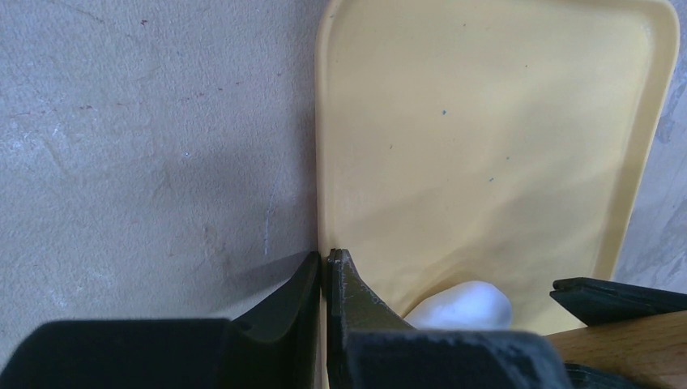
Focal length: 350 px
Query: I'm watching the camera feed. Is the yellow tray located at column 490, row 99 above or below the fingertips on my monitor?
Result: above
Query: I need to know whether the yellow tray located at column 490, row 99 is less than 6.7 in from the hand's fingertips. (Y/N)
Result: Y
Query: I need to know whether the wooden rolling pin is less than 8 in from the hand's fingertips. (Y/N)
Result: Y
